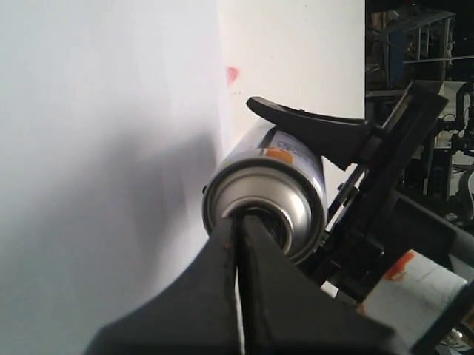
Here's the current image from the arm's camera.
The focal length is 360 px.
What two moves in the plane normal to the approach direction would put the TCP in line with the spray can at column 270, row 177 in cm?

1.2 to the right / 1.5 up

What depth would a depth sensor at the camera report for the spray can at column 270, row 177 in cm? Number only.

14.5

